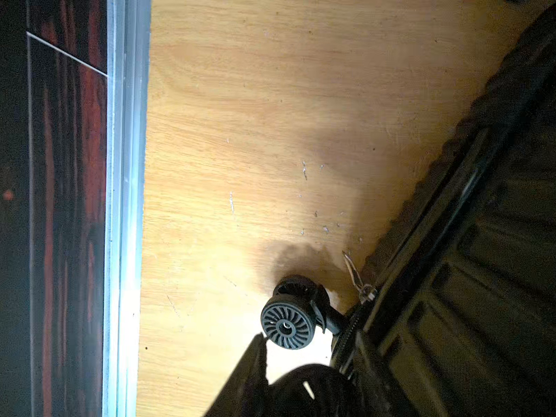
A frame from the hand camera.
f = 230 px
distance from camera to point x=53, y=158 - 25 cm.
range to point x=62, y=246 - 27 cm.
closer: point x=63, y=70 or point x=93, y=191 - Point x=63, y=70.
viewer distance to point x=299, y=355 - 25 cm.
